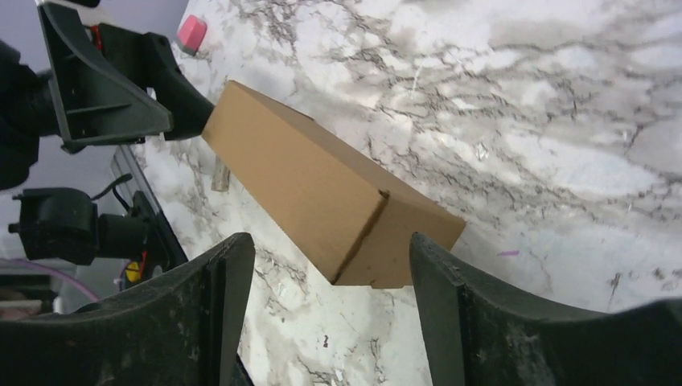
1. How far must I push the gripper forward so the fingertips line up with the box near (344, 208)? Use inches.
About 0.8 inches
